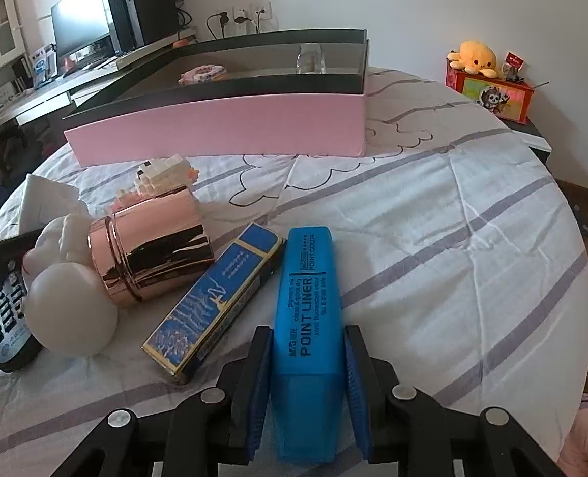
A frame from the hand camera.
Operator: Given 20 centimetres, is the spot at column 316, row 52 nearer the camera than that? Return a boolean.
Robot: False
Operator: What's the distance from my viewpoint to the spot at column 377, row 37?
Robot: Roughly 103.1 centimetres
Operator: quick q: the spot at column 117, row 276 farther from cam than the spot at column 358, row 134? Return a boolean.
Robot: False
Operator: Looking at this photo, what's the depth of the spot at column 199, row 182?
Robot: Roughly 20.3 centimetres
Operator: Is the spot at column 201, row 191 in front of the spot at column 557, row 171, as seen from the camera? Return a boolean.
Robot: True
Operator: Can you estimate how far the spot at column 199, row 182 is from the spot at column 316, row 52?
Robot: Roughly 18.7 centimetres
